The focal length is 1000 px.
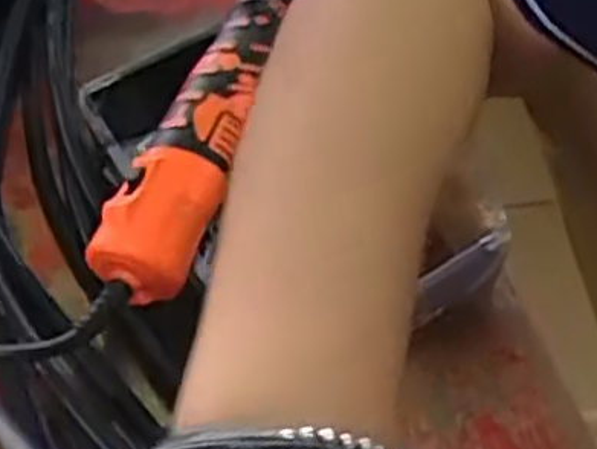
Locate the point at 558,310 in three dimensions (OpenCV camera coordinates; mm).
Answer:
(405, 136, 1603)

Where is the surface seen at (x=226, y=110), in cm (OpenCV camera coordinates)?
(-3.3, -5.3, 46.7)

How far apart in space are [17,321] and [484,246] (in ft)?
0.70

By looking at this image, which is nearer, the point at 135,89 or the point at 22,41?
the point at 135,89

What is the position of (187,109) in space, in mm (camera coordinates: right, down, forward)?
(-52, -53, 463)

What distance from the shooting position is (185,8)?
0.66m

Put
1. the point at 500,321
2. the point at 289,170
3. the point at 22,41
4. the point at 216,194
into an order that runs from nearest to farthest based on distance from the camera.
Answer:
the point at 289,170 < the point at 216,194 < the point at 500,321 < the point at 22,41

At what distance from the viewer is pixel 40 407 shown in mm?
430

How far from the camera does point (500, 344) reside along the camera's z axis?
498 millimetres

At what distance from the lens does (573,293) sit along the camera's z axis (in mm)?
1607

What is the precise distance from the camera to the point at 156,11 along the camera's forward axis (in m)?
0.65

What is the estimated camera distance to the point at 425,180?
30.2cm

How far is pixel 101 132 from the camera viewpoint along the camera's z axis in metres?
0.51

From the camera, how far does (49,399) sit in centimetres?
42.4

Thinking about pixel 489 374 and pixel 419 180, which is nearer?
pixel 419 180

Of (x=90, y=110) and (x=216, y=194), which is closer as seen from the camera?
(x=216, y=194)

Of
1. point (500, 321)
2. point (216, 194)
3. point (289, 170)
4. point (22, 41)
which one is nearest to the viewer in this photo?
point (289, 170)

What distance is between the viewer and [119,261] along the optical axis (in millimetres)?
418

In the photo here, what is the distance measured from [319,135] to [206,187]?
0.16m

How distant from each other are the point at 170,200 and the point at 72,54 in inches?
8.24

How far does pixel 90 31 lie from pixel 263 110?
340mm

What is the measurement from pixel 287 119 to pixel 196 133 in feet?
0.55

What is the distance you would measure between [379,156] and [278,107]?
3.3cm
